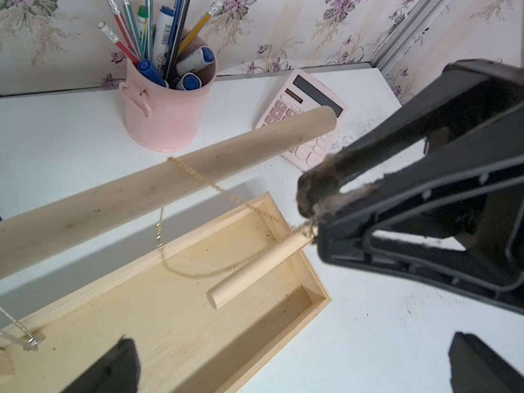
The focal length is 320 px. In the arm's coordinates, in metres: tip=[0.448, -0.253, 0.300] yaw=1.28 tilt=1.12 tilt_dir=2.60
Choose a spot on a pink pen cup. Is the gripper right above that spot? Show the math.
Pink pen cup: at (164, 111)
Going straight down, the gripper lands at: (165, 384)
Offset right in the image ≈ -0.064 m
Offset up in the image ≈ 0.232 m
Image right, in the arm's axes = (cos(yaw), sin(yaw)) = (cos(1.28), sin(1.28)) = (0.287, 0.958)
Image up, in the arm's axes = (-sin(yaw), cos(yaw)) = (-0.958, 0.287)
Move = offset right × image right + offset up × image up = -0.064 × (0.287, 0.958) + 0.232 × (-0.958, 0.287) = (-0.241, 0.005) m
New position = tip + move = (0.448, -0.253) + (-0.241, 0.005) = (0.207, -0.248) m
Length of the move = √((-0.241)² + 0.005²) = 0.241 m
Lined up (within 0.02 m)? 0.241 ≥ 0.02, so no
